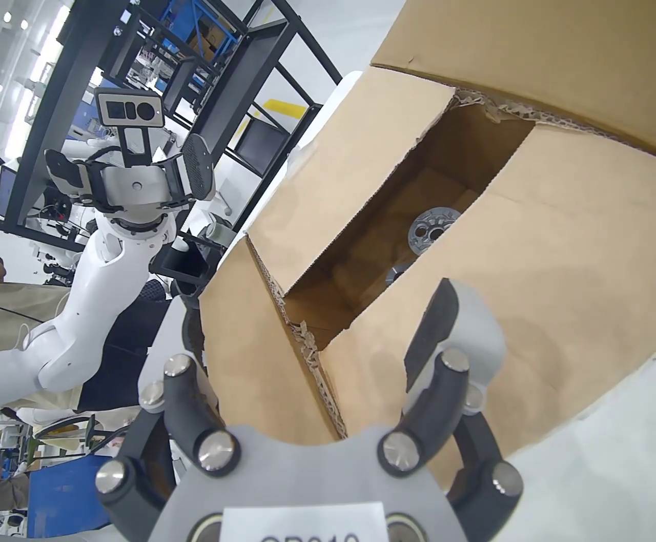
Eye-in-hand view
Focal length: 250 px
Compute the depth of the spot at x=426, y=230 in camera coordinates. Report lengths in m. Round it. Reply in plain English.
Depth: 0.27 metres.
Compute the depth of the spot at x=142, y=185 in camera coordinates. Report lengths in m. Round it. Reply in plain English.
Depth: 0.25 metres.
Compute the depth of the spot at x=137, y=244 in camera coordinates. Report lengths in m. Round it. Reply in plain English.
Depth: 0.35 metres.
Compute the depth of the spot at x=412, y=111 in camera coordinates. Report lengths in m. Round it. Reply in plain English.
Depth: 0.19 metres.
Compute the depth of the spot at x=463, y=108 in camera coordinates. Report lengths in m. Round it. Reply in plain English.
Depth: 0.18 metres.
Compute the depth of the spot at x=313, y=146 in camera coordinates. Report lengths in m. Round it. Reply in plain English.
Depth: 0.27 metres.
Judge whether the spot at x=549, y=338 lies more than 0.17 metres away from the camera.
No
